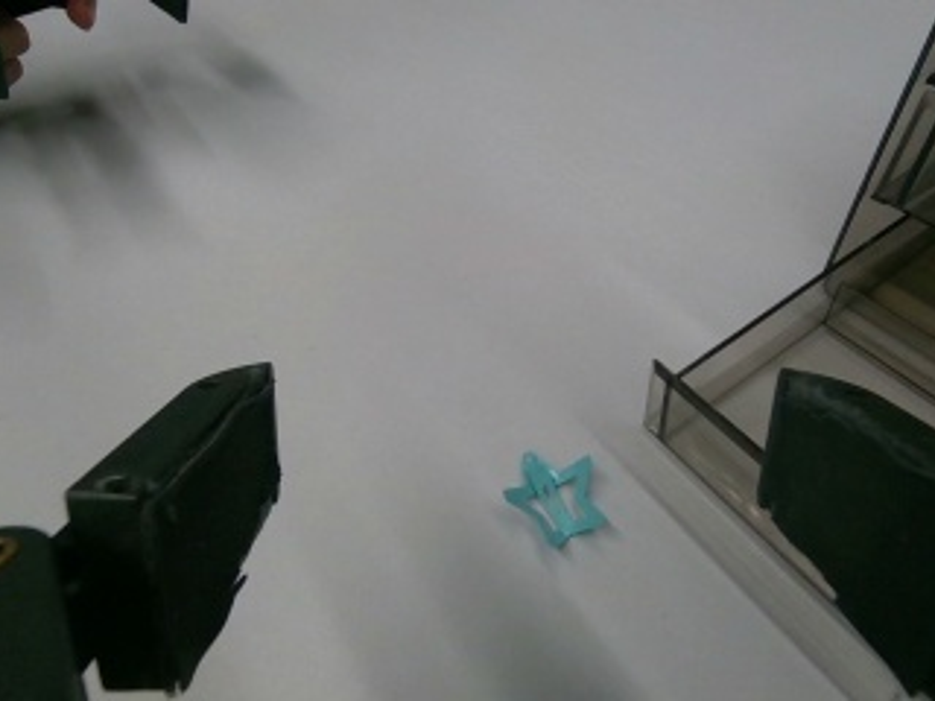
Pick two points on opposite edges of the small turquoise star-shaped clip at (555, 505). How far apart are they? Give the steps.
Actual size ≈ 2.3 cm
Opposite edges: (544, 461), (565, 543)
Size in the image = sqrt((565 - 544)^2 + (543 - 461)^2) = 85 px
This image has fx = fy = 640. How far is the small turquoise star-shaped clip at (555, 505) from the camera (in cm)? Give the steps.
Distance from the camera = focal length * actual size / size in the image = 640 * 2.3 / 85 = 17.3 cm
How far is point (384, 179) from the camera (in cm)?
27.0
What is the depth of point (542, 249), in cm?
23.0
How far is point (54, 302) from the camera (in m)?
0.248
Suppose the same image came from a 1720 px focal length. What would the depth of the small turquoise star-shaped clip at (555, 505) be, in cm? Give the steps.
Distance from the camera = focal length * actual size / size in the image = 1720 * 2.3 / 85 = 46.5 cm
